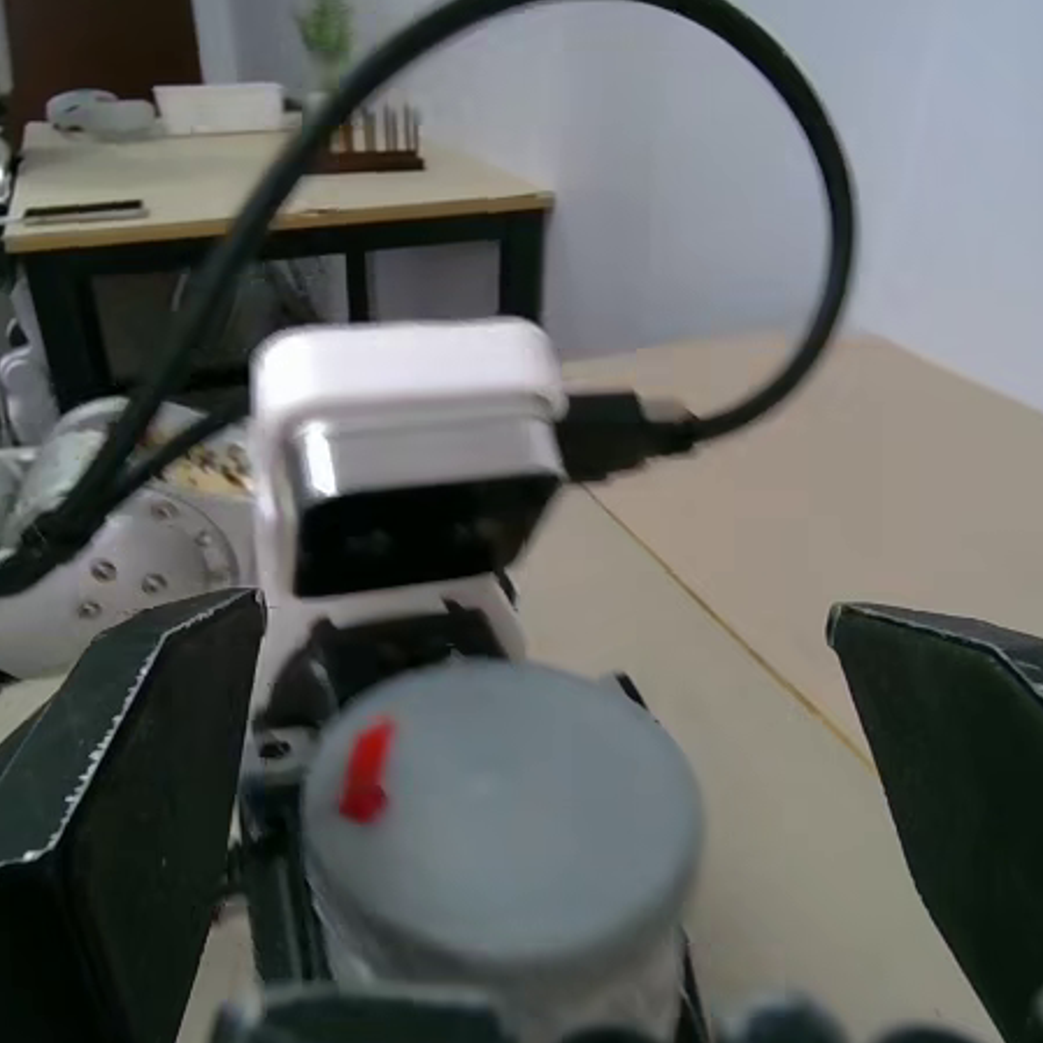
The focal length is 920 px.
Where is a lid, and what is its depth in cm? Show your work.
Location: (530, 837)
Opposite edges: (305, 816), (700, 816)
Span in the image = 700 - 305 = 395 px
Physical span ≈ 4.9 cm
Depth = focal length · physical span / span in the image = 920 · 4.9 / 395 = 11.4 cm
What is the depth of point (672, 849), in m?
0.108
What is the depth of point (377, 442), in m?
0.138
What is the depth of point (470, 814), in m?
0.112
